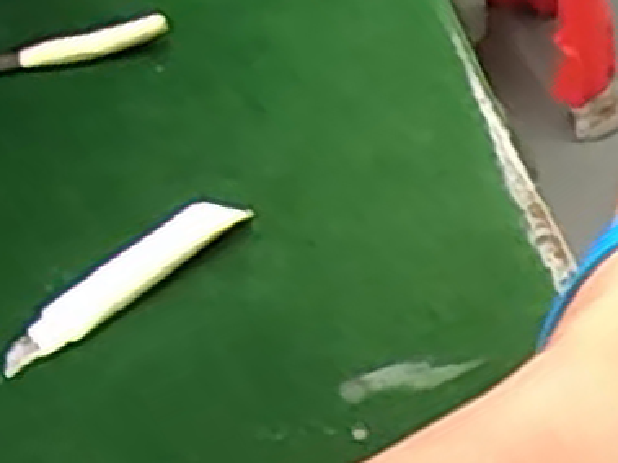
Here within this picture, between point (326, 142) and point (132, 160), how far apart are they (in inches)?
2.81

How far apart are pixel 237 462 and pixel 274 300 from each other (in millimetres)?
66

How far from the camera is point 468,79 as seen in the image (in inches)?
19.49

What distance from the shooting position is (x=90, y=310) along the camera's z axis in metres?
0.418

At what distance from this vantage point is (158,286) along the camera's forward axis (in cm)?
42.6

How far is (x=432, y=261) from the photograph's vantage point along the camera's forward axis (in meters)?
0.426

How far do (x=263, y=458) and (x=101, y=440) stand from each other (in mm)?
48

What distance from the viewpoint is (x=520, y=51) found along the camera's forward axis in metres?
1.841

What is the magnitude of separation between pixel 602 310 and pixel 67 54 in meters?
0.347

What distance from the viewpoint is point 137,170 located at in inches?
18.71

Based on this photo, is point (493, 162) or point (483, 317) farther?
point (493, 162)

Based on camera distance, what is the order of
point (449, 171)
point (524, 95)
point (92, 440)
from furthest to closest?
point (524, 95)
point (449, 171)
point (92, 440)

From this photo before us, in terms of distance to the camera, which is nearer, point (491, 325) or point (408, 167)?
point (491, 325)

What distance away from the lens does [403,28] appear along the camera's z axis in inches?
20.86

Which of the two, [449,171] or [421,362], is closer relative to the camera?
[421,362]

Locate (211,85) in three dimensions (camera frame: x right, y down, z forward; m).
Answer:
(-0.038, -0.057, 0.515)

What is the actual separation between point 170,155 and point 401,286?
11.0 cm

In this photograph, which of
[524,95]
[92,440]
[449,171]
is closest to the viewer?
[92,440]

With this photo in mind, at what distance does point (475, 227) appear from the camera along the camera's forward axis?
43.7 cm

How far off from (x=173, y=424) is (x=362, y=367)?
0.191ft

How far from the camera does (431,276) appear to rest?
0.421m

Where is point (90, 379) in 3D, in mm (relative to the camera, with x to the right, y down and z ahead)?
(-66, 45, 402)

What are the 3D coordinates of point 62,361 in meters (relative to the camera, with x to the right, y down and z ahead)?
(-0.076, 0.040, 0.409)
